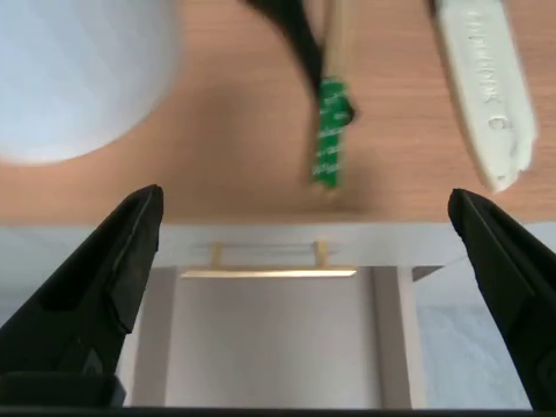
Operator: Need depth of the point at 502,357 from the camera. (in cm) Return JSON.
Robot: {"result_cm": 84.7}
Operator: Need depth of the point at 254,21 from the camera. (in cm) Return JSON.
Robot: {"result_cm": 25.4}
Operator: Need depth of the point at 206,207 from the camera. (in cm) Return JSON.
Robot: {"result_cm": 21.3}
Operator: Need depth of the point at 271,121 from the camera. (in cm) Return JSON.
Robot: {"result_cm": 23.1}
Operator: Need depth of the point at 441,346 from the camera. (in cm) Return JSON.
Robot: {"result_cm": 85.2}
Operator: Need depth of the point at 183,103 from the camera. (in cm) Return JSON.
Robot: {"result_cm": 23.7}
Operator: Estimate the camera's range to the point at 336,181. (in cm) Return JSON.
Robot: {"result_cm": 21.6}
